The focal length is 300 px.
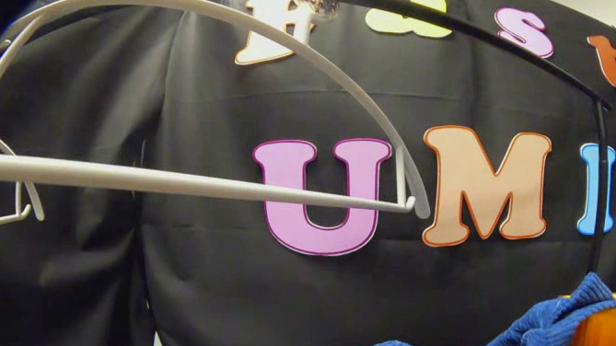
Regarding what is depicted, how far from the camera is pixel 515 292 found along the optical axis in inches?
21.18

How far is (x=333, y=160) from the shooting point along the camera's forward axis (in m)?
0.635

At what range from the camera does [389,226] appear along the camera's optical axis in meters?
0.609

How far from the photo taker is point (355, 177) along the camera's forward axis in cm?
60.6

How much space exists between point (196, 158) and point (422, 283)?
2.137ft

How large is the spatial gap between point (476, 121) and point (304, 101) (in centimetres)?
39.0

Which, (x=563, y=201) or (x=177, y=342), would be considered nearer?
(x=563, y=201)

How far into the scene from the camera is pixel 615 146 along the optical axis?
0.510 meters

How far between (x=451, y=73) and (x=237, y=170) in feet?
1.837

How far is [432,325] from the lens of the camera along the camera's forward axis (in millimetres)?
572

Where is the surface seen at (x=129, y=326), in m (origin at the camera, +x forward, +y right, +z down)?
(0.574, -0.502, 0.409)

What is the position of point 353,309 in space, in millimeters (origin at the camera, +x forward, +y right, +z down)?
(613, 96, 361)

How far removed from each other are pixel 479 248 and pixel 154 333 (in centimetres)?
93.1

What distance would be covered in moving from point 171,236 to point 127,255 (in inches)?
5.62

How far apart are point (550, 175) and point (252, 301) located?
82.6 cm

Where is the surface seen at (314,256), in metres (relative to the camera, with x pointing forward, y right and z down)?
(0.640, 0.011, 0.212)

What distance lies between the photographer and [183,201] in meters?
0.717

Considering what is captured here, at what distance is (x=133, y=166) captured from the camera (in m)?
0.696

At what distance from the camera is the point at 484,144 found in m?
0.566

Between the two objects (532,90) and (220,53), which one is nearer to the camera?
(532,90)
